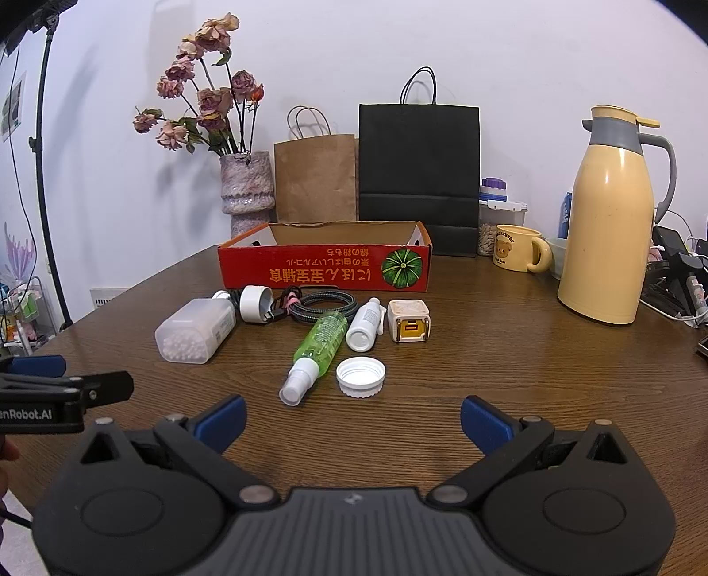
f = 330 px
Estimate how far from the lens the brown bag at (317,177) is. (in cm) Answer in a sentence.
Answer:
The range from the camera to the brown bag at (317,177) is 71.7 centimeters.
Camera distance of pixel (374,450)? (in cm) Answer in a sentence.
Answer:
Along the camera's viewing axis, pixel (374,450) is 21.9 centimeters out.
Camera-to-black bag at (418,173) range? (in cm) Answer in a sentence.
Answer:
The black bag at (418,173) lies at roughly 63.1 centimeters from the camera.
depth of the white cap at (361,377)
(in cm) Answer in a sentence.
Answer:
The white cap at (361,377) lies at roughly 27.1 centimeters from the camera.
Quick one: depth of pixel (425,375)? (in cm) Answer in a sentence.
Answer:
Pixel (425,375) has a depth from the camera of 29.9 centimeters.
